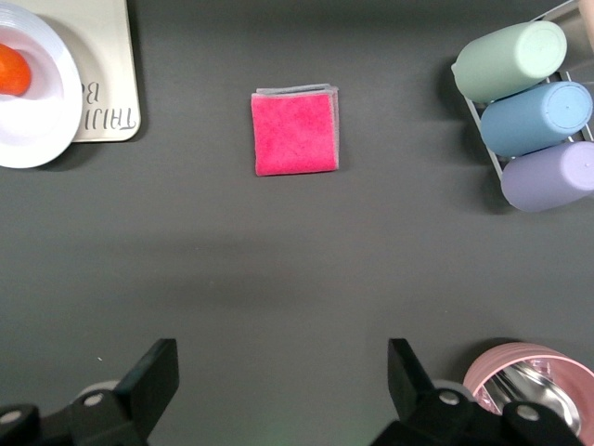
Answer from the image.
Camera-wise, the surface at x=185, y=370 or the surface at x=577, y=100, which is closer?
the surface at x=577, y=100
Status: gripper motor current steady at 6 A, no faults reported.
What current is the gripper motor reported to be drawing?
The gripper motor is reported to be drawing 6 A.
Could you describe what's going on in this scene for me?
A robot's dark gripper fingers reach in from the bottom over a plain grey surface. A folded pink cloth lies near the upper middle, with a white plate holding something orange on a cream tray at the upper left. Pastel cups rest on their sides in a rack at the upper right, and a pink bowl with something shiny and metallic inside sits at the lower right.
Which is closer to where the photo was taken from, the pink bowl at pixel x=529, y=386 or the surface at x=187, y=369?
the pink bowl at pixel x=529, y=386
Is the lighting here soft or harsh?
Fairly soft, with diffuse shadows.
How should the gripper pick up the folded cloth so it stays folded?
Pinch all the layers together, gently.
